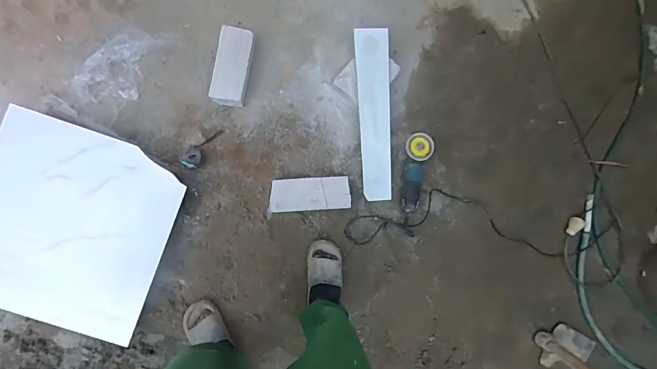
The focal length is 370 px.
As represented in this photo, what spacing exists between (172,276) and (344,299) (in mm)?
610

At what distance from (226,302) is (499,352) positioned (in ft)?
3.400

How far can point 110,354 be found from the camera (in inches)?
47.34

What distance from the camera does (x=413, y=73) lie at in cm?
144.9

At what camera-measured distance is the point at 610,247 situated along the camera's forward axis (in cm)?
147.8

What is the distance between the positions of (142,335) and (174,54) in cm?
101.8

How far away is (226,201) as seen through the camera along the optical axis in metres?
1.316

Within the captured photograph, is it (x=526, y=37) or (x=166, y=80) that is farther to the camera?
(x=526, y=37)

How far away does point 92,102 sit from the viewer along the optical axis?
1.326m

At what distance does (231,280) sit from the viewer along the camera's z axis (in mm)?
1286

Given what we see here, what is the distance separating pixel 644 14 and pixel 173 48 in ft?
6.616

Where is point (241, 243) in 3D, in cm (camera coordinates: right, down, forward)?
(-30.7, 20.8, 129.4)

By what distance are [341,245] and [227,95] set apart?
676 millimetres

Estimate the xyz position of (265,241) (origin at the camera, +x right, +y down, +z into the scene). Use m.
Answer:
(-0.225, 0.203, 1.306)

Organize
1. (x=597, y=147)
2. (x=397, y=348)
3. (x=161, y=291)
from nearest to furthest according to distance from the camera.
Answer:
1. (x=161, y=291)
2. (x=397, y=348)
3. (x=597, y=147)

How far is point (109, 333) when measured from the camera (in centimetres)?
119.3

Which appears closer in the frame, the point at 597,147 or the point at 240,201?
the point at 240,201

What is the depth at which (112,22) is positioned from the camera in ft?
4.569

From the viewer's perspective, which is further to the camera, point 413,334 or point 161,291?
point 413,334

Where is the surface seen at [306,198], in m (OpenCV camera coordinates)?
(-0.078, 0.049, 1.289)

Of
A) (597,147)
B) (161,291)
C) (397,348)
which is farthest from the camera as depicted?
(597,147)

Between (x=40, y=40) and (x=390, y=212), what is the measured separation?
4.693ft

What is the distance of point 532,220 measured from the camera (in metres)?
1.443
